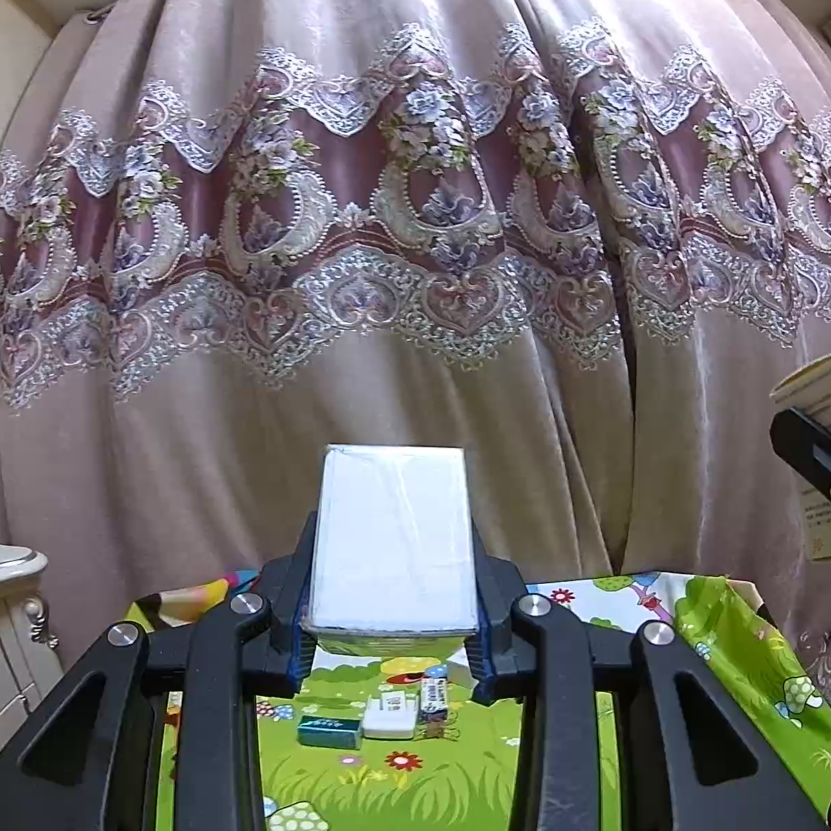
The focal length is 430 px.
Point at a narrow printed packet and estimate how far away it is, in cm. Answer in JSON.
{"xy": [436, 694], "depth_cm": 44.2}
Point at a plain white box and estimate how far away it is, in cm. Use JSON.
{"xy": [395, 535], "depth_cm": 8.7}
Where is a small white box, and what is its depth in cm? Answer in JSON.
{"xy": [392, 721], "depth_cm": 39.1}
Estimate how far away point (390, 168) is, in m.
0.611
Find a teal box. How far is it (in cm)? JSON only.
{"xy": [330, 732], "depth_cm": 36.6}
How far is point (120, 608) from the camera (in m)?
0.629
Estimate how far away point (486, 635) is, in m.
0.073
